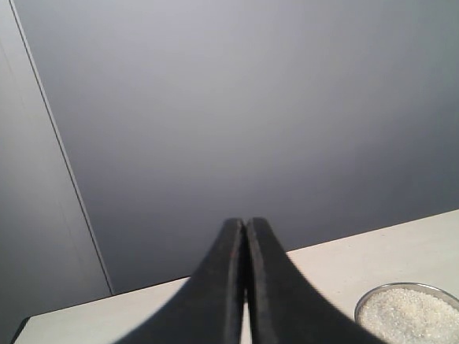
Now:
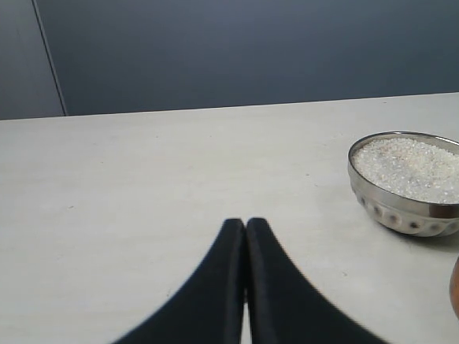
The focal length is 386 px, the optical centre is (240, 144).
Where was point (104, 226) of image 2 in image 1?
out of view
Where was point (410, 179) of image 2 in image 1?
[405, 333]
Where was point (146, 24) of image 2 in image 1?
[170, 193]
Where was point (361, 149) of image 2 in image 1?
[364, 305]
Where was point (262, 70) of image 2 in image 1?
[273, 210]
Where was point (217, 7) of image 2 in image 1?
[226, 169]
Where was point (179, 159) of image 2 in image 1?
hidden
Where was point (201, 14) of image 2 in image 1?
[214, 177]
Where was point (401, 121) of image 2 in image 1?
[399, 254]
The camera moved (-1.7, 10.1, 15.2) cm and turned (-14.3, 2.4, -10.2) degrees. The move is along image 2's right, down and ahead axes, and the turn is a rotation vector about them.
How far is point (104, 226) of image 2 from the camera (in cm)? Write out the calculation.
Match in image 1: out of view, so can't triangulate
Estimated depth ≈ 41.9 cm
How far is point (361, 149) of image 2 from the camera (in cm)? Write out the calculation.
Match in image 1: (364, 305)
Lens distortion: small
Corrected for the turn = (364, 305) rotated by (14.3, -2.4, 10.2) degrees = (318, 216)
Shift in y = 216 − 149 = 67 px
Pixels from centre = 216 − 144 = 72 px
Depth = (focal length × move down − pixels from centre × move ahead) / shift = (386 × 10.1 − 72 × 15.2) / 67 = (3898.6 − 1094.4) / 67 = 2804.2 / 67 = 41.9 cm
